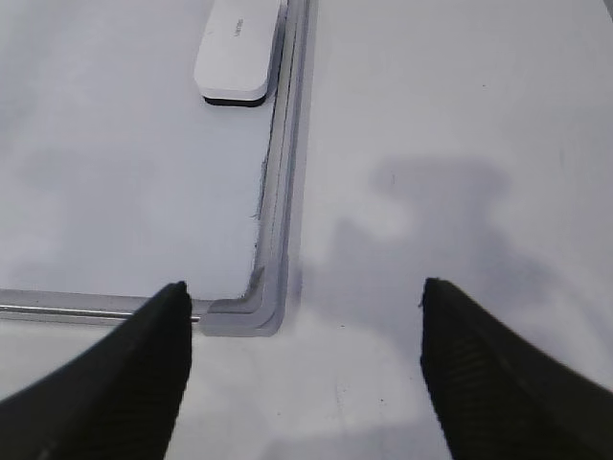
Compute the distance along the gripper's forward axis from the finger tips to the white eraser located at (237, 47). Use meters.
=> 0.329 m
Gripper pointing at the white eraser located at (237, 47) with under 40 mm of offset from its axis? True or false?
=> false
